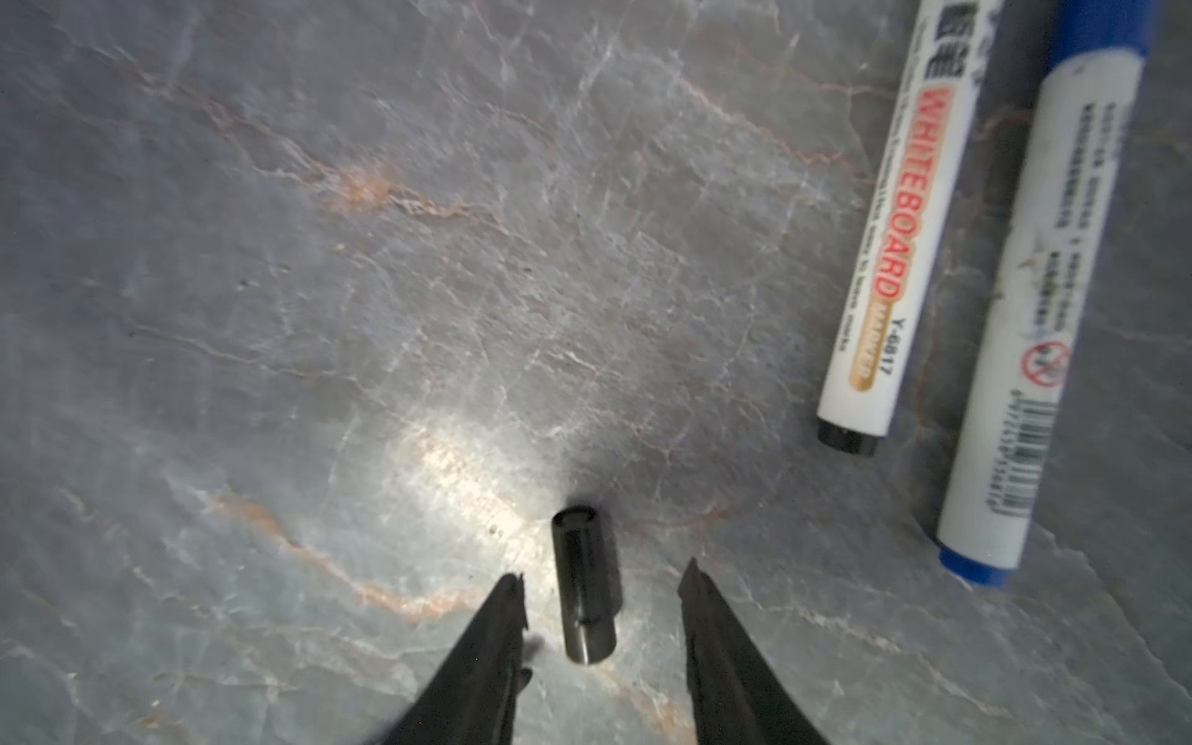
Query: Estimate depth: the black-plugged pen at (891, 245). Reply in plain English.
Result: The camera's distance to the black-plugged pen at (891, 245) comes out to 8.7 centimeters.
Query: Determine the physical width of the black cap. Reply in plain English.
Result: The physical width of the black cap comes out to 1.3 centimeters.
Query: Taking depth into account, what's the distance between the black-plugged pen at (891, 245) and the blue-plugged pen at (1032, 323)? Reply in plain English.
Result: The black-plugged pen at (891, 245) and the blue-plugged pen at (1032, 323) are 3.2 centimeters apart.
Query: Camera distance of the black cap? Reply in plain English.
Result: The range from the camera to the black cap is 10.8 centimeters.
